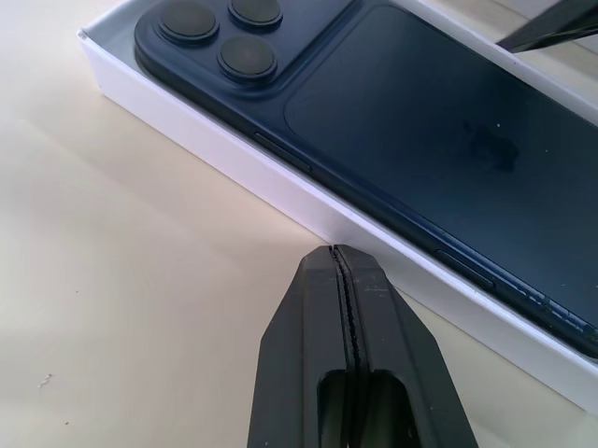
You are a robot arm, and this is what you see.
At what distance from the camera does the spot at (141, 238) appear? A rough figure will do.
10 cm
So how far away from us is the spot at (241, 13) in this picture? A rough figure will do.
10 cm
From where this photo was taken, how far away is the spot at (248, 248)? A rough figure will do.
10 cm
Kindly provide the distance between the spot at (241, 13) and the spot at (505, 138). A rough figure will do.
8 cm
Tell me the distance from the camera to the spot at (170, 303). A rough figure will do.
9 cm
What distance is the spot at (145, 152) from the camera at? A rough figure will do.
11 cm
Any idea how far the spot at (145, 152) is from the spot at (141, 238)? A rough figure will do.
3 cm
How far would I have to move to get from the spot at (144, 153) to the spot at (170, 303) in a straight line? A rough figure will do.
5 cm
